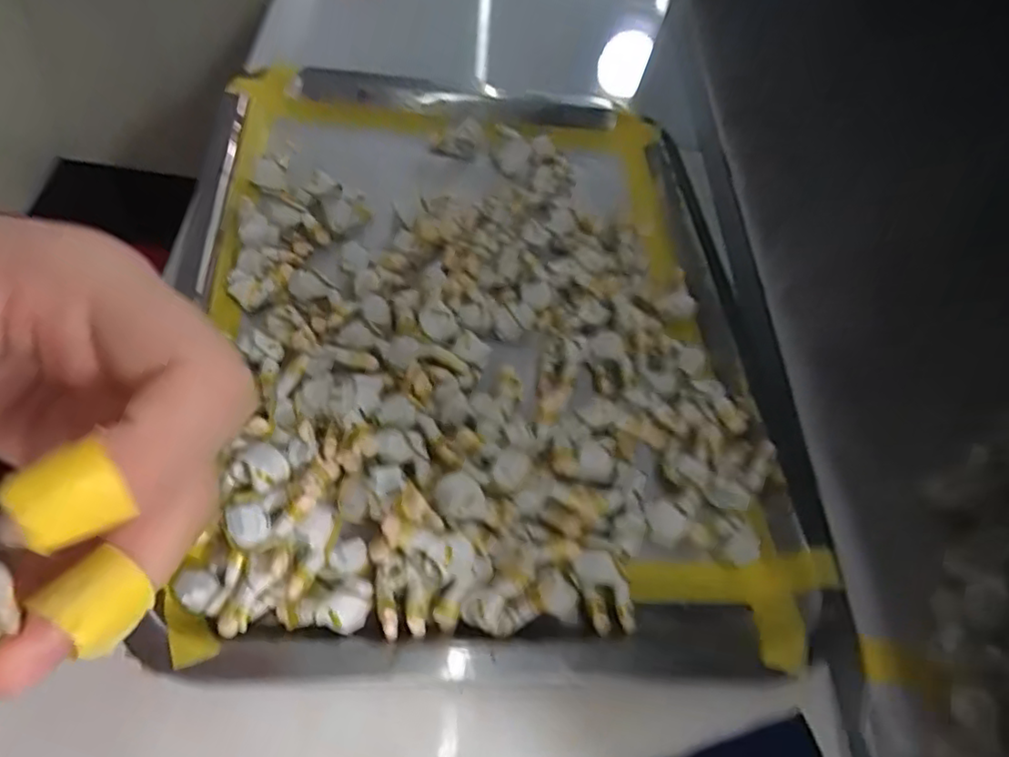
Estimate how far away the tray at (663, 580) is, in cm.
28.2
